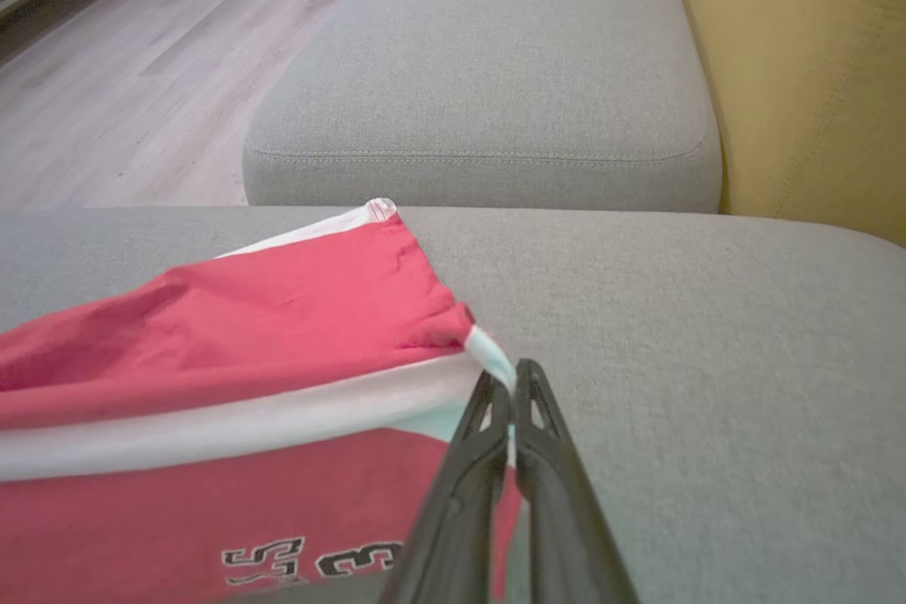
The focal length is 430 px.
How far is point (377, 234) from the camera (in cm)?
32.1
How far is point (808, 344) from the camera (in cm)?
25.7
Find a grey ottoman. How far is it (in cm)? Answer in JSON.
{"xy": [511, 99], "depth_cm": 45.5}
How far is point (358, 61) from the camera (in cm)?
51.0
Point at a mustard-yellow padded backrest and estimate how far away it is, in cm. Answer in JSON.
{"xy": [889, 90], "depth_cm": 31.2}
